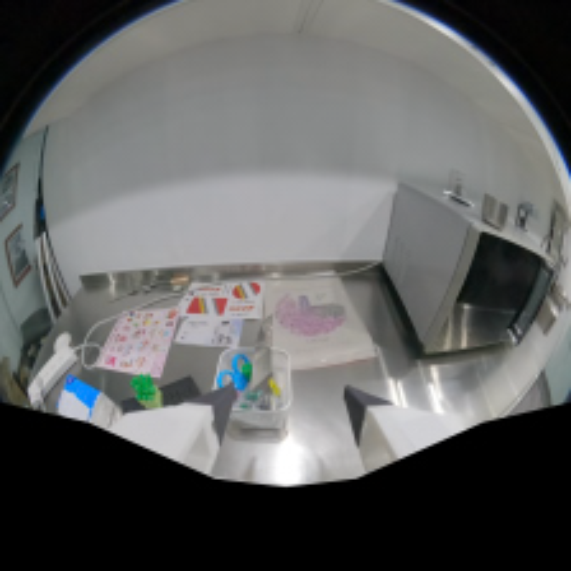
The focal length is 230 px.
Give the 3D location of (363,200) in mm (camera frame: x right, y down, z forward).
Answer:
(213, -239, 554)

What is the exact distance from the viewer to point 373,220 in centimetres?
58.7

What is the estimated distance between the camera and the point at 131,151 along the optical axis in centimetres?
42.1

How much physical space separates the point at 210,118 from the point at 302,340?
580 millimetres

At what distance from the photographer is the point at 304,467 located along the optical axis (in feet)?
0.791

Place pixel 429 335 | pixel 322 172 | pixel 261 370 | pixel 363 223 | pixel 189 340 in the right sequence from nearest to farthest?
pixel 261 370, pixel 429 335, pixel 189 340, pixel 322 172, pixel 363 223

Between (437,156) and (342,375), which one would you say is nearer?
(342,375)

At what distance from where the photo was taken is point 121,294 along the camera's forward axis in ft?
1.923

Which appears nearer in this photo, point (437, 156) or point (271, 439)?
point (271, 439)

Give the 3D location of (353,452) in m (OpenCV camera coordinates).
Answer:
(0.102, 0.252, 0.256)

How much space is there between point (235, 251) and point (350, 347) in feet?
1.341

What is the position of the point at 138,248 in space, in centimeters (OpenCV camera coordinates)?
(-47.4, -12.5, 60.0)

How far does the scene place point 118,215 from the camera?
528 millimetres

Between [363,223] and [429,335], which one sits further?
[363,223]

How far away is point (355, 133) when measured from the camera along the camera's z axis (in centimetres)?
45.0

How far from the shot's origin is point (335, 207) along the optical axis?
56.6 cm

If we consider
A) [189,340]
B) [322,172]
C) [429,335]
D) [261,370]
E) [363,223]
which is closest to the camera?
[261,370]

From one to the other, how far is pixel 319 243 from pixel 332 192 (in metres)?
0.152

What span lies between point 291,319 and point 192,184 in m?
0.434

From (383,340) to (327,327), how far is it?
0.427 ft

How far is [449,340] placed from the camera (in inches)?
15.26

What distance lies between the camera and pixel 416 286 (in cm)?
43.3

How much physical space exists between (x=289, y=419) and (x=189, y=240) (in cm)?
53.4
